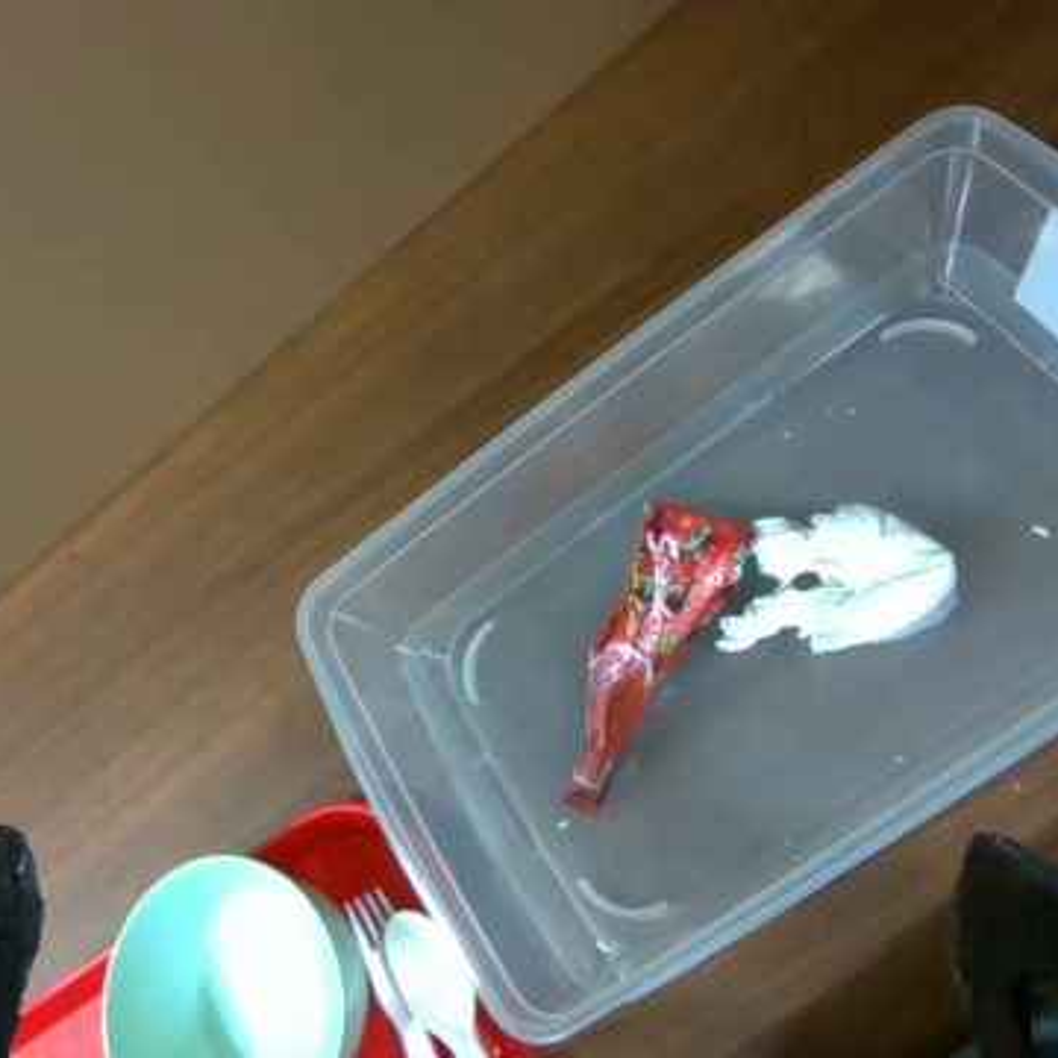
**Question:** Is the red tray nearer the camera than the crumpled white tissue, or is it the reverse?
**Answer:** the crumpled white tissue

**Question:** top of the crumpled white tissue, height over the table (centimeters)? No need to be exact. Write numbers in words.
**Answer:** four centimetres

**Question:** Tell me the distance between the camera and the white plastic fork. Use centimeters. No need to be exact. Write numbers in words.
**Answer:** forty-two centimetres

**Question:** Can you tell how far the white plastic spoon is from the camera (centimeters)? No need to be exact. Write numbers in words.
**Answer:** forty centimetres

